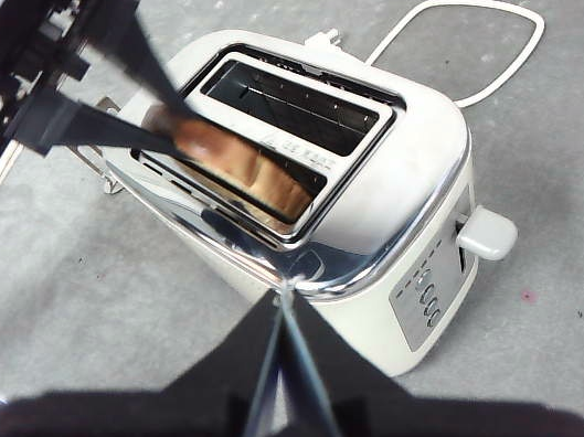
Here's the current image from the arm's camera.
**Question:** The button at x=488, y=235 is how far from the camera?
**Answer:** ~11.3in

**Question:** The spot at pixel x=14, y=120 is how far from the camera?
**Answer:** ~9.0in

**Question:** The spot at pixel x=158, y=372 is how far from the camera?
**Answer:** ~18.4in

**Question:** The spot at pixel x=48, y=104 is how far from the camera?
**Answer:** ~9.1in

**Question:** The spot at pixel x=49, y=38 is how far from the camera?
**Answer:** ~9.2in

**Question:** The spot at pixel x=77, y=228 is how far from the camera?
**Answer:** ~23.6in

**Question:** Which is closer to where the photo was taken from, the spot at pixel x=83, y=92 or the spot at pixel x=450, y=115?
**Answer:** The spot at pixel x=450, y=115

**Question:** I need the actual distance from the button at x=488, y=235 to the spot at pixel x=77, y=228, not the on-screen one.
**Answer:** ~19.1in

